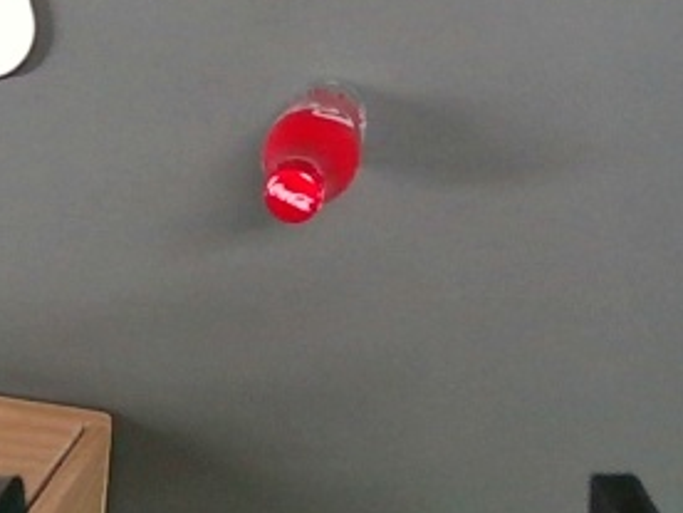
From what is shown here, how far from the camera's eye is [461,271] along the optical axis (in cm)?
63.5

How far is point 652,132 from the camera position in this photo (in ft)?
1.974

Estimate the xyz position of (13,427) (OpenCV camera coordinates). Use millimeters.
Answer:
(-211, 108, 628)

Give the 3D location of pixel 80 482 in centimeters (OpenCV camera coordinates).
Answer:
(-15.9, 13.6, 60.0)

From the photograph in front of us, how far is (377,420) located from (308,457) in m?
0.056

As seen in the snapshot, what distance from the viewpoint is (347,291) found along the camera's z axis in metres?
0.643

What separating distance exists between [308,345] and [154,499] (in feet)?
0.534

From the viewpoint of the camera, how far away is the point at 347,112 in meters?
0.567

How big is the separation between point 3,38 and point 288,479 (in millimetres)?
358

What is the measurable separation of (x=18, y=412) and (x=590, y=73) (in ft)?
1.435

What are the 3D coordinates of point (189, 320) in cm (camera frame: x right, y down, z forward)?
(-10.3, 4.2, 65.7)

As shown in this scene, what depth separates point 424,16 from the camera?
588mm

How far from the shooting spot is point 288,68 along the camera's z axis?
1.975ft

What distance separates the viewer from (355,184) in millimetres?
618

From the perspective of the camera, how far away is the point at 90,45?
2.004 feet

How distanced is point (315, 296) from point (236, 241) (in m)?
0.064

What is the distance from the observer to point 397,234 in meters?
0.628

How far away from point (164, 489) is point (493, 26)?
39.5 centimetres
